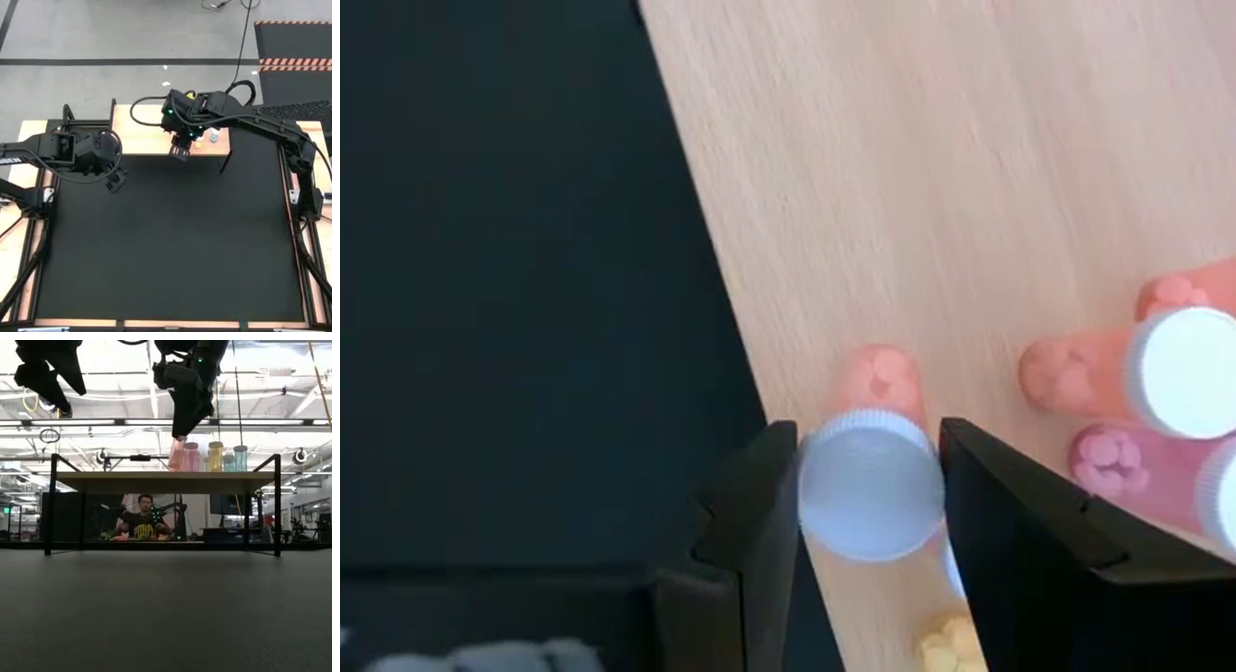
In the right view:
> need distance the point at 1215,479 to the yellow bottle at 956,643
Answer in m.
0.087m
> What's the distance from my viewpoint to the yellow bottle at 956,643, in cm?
16.8cm
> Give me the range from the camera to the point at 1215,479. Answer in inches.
4.5in
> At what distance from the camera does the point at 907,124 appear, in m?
0.180m
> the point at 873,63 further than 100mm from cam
Yes
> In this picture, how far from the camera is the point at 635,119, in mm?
297mm
